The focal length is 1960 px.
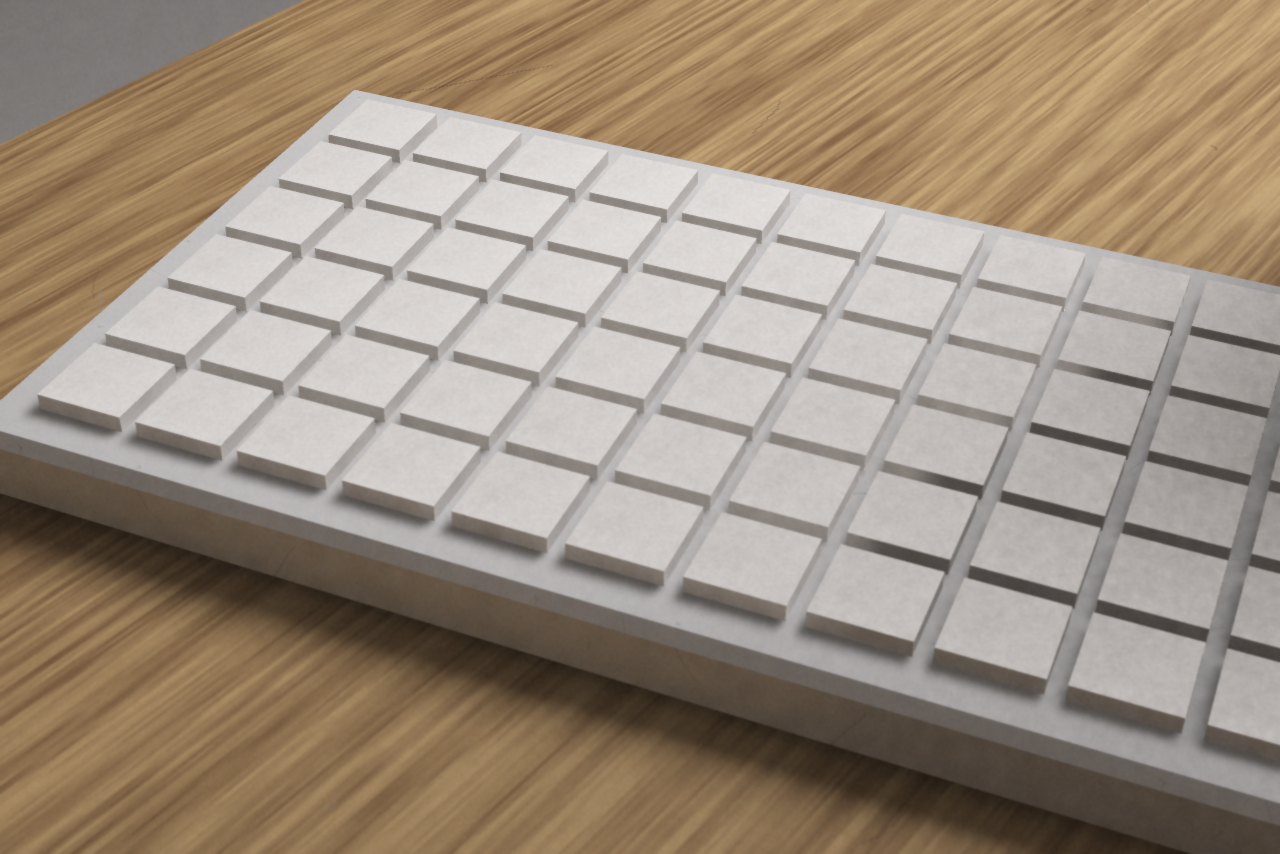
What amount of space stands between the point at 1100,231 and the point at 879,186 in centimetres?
4.6

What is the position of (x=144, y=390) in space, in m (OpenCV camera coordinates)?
(-0.082, -0.006, 0.323)

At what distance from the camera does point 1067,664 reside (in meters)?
0.28

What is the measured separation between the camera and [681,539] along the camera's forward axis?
0.29 metres

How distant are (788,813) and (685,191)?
0.14 meters

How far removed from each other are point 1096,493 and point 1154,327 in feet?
0.16

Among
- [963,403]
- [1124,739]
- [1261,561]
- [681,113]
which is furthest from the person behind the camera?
[681,113]

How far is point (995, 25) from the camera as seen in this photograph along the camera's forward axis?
0.47 metres

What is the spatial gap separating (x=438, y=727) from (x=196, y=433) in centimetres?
6.6

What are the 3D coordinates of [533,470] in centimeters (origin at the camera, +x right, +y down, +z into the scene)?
(-1.7, 0.7, 30.6)

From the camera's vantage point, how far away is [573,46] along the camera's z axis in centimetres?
46.0

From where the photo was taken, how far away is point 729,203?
37.1cm

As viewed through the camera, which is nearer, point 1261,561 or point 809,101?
point 1261,561

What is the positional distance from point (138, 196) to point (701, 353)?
140 millimetres

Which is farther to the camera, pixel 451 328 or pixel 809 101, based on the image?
pixel 809 101

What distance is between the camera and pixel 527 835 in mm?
270

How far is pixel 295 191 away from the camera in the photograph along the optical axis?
37.7cm

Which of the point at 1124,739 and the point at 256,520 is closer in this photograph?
the point at 1124,739

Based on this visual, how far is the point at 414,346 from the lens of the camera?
0.34 metres

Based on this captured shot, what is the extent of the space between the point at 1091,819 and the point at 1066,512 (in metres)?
0.05

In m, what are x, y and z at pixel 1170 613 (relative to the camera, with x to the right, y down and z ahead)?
(0.076, 0.027, 0.281)

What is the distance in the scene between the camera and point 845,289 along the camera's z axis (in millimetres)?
353

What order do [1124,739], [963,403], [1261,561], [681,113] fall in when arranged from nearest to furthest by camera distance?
1. [1124,739]
2. [1261,561]
3. [963,403]
4. [681,113]
